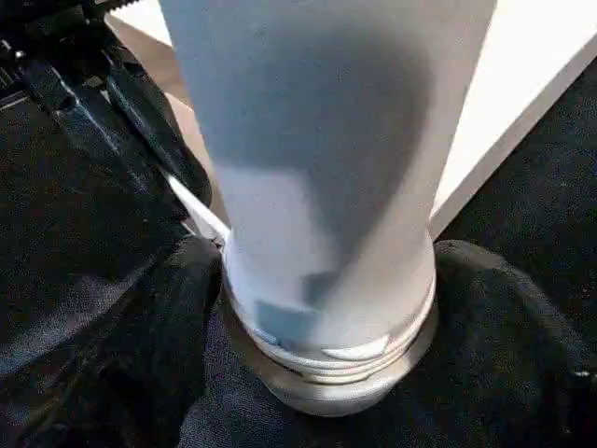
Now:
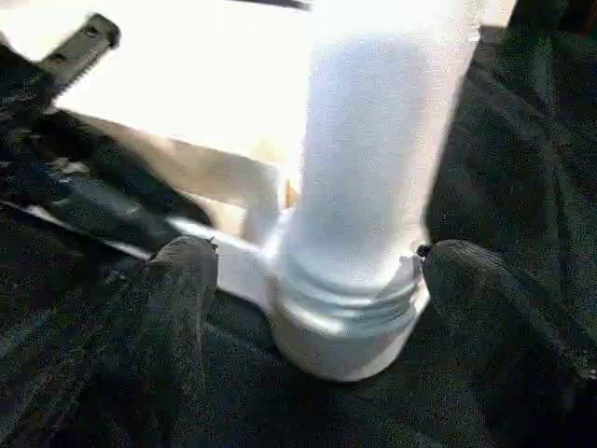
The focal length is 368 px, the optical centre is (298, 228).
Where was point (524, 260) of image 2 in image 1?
out of view
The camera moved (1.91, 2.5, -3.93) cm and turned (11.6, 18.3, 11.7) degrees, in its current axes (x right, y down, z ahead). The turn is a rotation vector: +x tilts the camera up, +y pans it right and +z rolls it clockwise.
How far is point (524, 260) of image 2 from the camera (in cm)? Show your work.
Match in image 1: out of view, so can't triangulate
Estimated depth: about 21.6 cm
